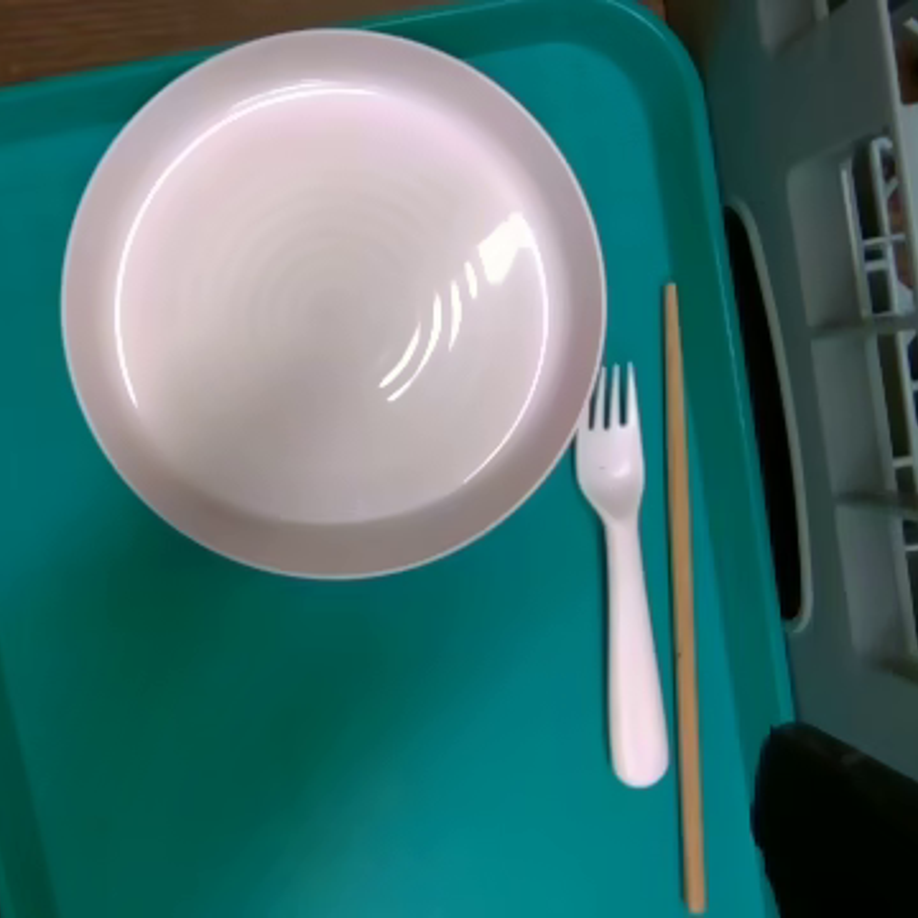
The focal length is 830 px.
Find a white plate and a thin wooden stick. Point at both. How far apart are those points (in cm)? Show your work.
White plate: pixel (330, 291), depth: about 30.2 cm
Thin wooden stick: pixel (679, 587), depth: about 31.3 cm
Difference across the image: about 17.1 cm
Depth difference = 31.3 - 30.2 = 1.1 cm
Distance = sqrt(difference across the image^2 + depth difference^2) = sqrt(17.1^2 + 1.1^2) = 17.1 cm
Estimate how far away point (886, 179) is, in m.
0.23
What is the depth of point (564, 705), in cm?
31.9
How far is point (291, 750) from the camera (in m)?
0.32
